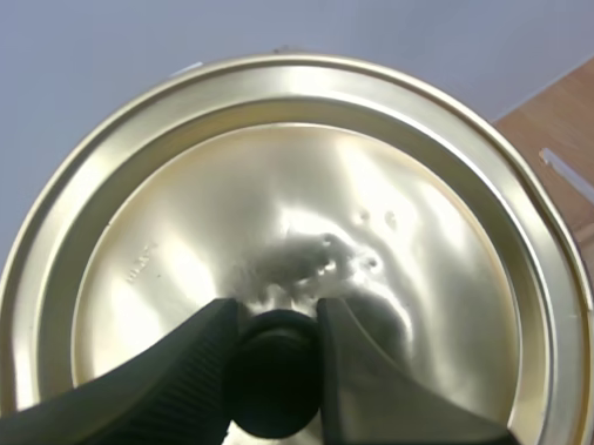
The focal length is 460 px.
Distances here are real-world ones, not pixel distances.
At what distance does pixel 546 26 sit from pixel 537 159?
126mm

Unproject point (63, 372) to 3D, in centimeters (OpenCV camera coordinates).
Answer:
(-7.4, 4.8, 15.1)

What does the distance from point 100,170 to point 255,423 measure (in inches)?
3.56

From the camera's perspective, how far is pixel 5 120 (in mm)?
246

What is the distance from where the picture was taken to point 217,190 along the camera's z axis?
0.151 meters

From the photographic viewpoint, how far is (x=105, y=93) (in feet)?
0.852

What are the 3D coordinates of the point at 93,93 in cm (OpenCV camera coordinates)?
(-11.3, -7.2, 25.7)

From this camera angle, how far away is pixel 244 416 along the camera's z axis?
11.3 cm

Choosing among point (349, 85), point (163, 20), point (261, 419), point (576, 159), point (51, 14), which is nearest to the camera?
point (261, 419)

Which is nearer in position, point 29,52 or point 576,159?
point 29,52

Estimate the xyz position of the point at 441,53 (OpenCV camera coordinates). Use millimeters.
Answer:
(118, -138, 359)

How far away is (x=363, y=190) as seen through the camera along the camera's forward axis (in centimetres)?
14.6

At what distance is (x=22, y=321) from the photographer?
14.8 cm

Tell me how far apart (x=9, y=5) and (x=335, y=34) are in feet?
0.594

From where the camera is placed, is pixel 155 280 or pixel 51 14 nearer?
pixel 155 280

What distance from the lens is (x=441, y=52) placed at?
357 millimetres

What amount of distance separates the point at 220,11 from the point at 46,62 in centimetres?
9.3

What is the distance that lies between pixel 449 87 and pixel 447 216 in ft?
0.963

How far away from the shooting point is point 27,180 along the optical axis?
0.917ft

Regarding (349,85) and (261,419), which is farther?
(349,85)

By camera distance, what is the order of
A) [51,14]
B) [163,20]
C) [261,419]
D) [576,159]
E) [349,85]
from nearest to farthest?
[261,419] < [349,85] < [51,14] < [163,20] < [576,159]

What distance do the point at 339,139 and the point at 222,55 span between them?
15.8cm

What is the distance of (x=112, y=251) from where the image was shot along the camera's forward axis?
0.505 ft
